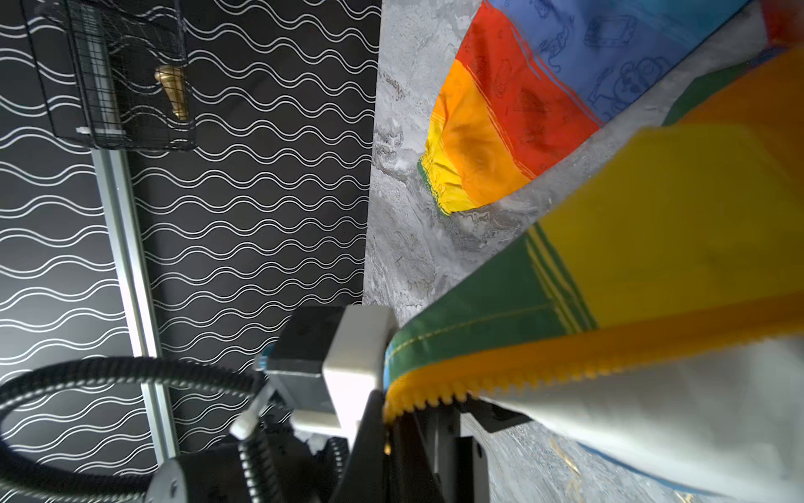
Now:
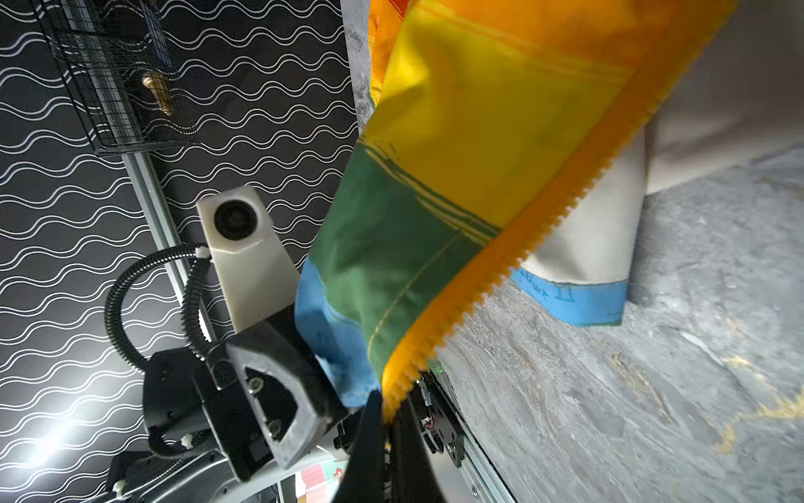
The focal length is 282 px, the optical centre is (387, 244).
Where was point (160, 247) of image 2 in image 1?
[117, 256]
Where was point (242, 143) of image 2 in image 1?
[241, 153]
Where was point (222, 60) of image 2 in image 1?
[239, 61]
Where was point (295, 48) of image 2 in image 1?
[319, 68]
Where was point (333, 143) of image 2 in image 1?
[338, 171]
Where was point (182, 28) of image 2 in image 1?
[201, 15]
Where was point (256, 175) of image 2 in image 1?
[250, 189]
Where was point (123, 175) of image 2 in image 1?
[84, 162]
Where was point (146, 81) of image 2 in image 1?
[161, 75]
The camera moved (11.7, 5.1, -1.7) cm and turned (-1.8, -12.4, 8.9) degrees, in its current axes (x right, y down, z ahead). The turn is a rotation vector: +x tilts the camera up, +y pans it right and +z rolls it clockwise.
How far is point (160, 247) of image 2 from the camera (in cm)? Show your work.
Match in image 1: (117, 256)
Lens distortion: small
Without the rotation = (117, 256) rotated by (1.8, 12.4, -8.9) degrees = (219, 277)
Parallax in x = 219 − 160 = 59 px
Pixels from centre = 219 − 387 = -168 px
Depth = (focal length × move right − pixels from centre × move ahead) / parallax = (282 × 11.7 − (-168) × (-1.7)) / 59 = (3299.4 − 285.6) / 59 = 3013.8 / 59 = 51.1 cm
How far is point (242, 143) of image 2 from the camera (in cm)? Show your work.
Match in image 1: (241, 153)
Lens distortion: small
Without the rotation = (241, 153) rotated by (1.8, 12.4, -8.9) degrees = (299, 169)
Parallax in x = 299 − 242 = 57 px
Pixels from centre = 299 − 387 = -88 px
Depth = (focal length × move right − pixels from centre × move ahead) / parallax = (282 × 11.7 − (-88) × (-1.7)) / 57 = (3299.4 − 149.6) / 57 = 3149.8 / 57 = 55.3 cm
